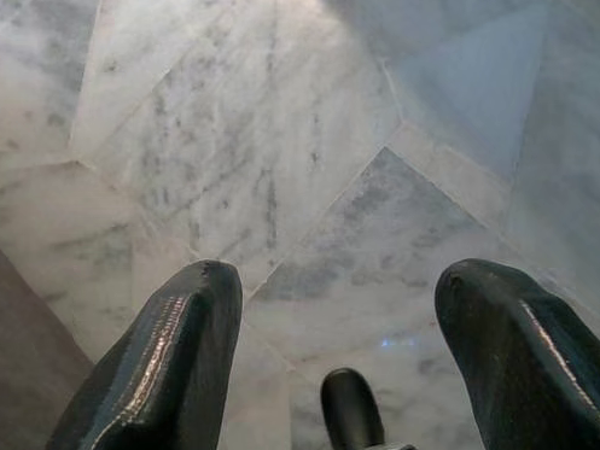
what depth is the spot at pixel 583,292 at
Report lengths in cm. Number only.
65.2
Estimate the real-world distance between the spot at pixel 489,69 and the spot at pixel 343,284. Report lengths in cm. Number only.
37.6
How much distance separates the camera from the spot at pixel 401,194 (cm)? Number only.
69.2
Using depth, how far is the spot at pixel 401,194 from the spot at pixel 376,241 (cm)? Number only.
7.6
